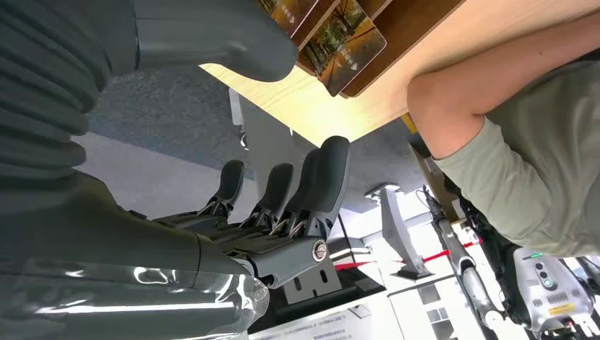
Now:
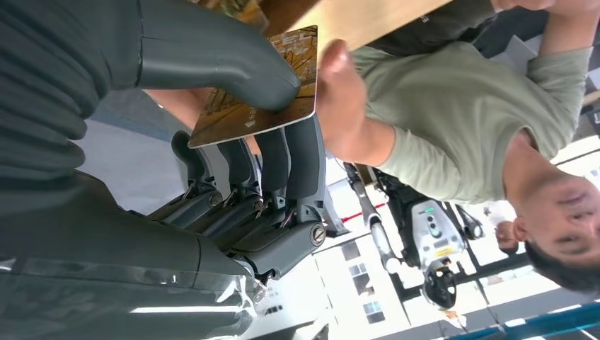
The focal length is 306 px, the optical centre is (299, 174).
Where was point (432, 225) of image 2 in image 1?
[543, 274]
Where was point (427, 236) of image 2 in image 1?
[537, 287]
